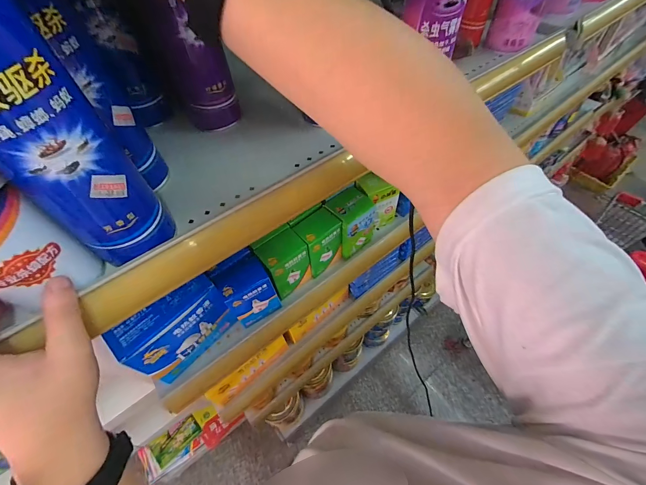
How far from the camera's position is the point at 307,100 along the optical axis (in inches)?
7.99

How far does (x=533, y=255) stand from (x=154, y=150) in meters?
0.34

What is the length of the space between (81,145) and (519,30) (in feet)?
1.84

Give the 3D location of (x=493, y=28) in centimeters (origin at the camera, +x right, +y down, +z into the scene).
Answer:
(26.2, -32.8, 44.8)

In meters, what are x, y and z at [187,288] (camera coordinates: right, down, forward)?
(-0.176, 0.060, 0.381)

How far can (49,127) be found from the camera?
0.16m

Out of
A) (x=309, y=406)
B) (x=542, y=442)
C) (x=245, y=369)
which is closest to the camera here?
(x=542, y=442)

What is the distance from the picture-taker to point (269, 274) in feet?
1.37

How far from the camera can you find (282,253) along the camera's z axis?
43.2 cm

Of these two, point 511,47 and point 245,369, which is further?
point 245,369

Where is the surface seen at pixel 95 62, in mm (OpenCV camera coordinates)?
(-240, -190, 308)

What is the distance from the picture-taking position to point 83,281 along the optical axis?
0.24m

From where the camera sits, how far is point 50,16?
0.20 m

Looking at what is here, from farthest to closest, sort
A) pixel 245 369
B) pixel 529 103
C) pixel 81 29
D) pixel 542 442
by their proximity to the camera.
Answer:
pixel 529 103
pixel 245 369
pixel 81 29
pixel 542 442

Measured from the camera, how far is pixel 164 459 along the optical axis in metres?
1.17

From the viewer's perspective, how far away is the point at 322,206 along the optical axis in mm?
479

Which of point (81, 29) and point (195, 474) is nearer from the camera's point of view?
point (81, 29)

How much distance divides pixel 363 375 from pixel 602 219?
4.655 ft

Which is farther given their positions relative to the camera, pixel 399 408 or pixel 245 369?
pixel 399 408

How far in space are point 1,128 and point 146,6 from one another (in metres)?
0.26

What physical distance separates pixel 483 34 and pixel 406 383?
1.42 m

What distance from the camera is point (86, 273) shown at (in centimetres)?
24.4

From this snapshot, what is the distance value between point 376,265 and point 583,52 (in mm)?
903
